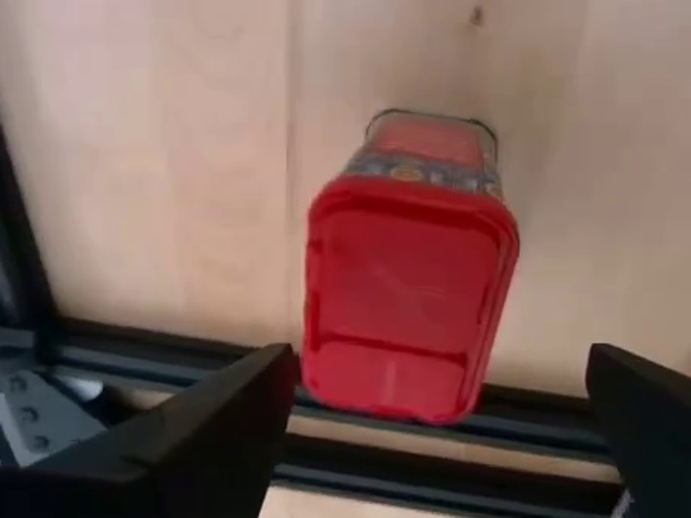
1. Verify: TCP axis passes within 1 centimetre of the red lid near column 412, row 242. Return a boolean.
False
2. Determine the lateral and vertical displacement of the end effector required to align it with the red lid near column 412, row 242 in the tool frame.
You'd move 0.7 centimetres left and 2.6 centimetres up.
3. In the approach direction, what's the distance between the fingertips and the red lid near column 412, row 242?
Roughly 0.8 centimetres ahead of the tips.
